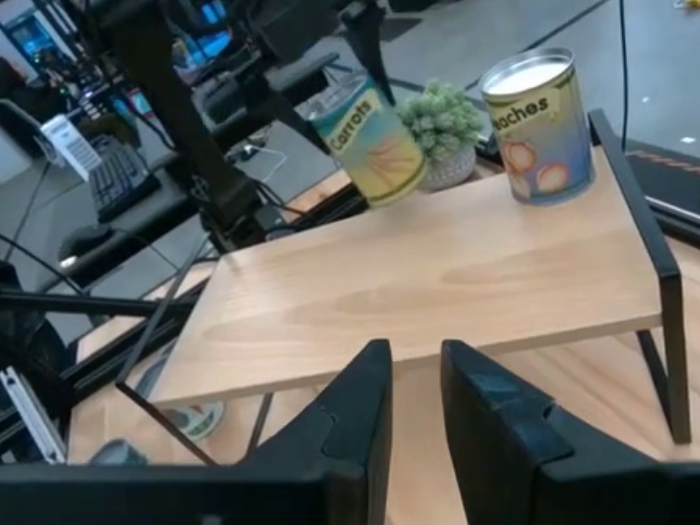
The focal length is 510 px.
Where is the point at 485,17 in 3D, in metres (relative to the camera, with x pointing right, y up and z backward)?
(1.051, 1.888, -3.867)

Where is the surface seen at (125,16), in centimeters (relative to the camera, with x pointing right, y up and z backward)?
(-23.0, 25.3, -53.1)

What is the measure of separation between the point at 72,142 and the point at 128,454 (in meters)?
3.141

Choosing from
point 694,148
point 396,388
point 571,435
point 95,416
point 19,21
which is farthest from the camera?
point 19,21

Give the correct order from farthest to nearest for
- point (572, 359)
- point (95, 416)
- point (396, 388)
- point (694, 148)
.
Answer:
point (694, 148) > point (95, 416) > point (396, 388) > point (572, 359)

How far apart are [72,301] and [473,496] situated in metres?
0.730

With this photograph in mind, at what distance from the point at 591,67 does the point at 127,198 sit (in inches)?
96.41

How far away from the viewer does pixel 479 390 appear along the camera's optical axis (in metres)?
0.078

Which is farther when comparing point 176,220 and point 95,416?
point 176,220

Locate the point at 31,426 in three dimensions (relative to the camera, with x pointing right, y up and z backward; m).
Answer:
(-0.418, -0.216, -0.677)

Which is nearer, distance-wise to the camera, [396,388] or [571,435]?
[571,435]

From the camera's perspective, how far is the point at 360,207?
2.647 ft

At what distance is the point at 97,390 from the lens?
762 mm

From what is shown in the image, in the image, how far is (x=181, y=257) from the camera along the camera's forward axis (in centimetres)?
108.2

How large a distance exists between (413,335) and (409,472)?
0.157 metres

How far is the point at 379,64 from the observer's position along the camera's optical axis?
0.414 meters

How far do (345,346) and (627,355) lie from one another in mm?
249

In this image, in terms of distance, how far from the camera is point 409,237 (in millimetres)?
441

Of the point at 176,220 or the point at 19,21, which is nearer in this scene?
the point at 176,220

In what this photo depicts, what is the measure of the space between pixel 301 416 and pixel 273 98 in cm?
35.9

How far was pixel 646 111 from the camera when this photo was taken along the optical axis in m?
2.141

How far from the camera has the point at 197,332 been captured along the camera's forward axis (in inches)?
18.85

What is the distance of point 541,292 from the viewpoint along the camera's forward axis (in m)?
0.328
